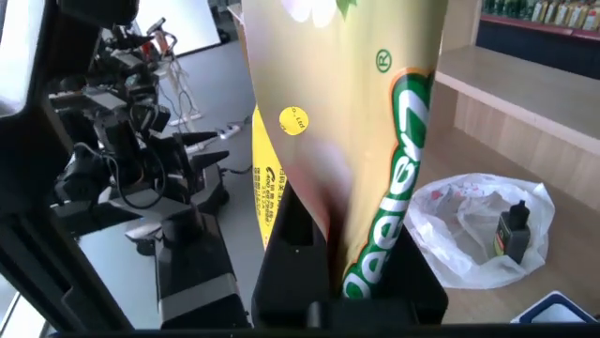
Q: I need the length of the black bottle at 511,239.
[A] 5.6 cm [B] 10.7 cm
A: B
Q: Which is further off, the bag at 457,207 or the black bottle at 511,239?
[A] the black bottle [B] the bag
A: B
